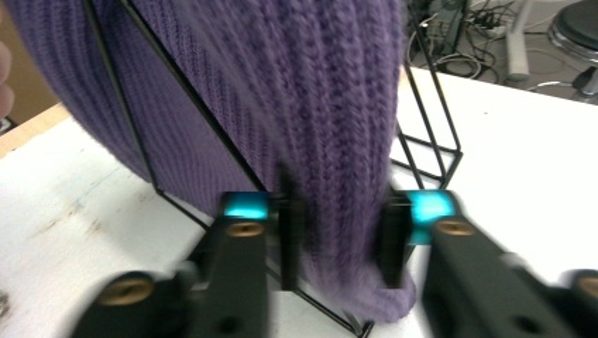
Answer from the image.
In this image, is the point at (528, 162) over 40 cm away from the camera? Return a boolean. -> false
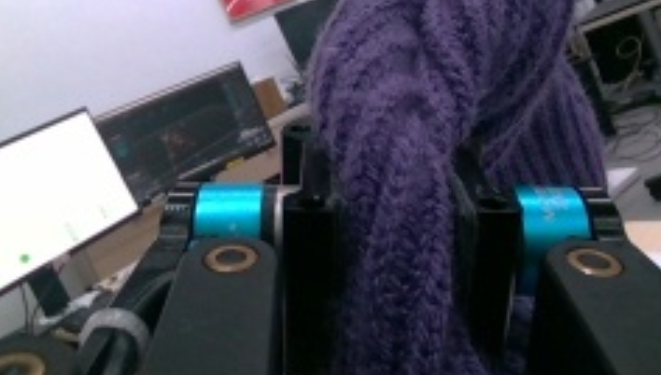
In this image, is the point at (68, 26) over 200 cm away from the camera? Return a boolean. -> true
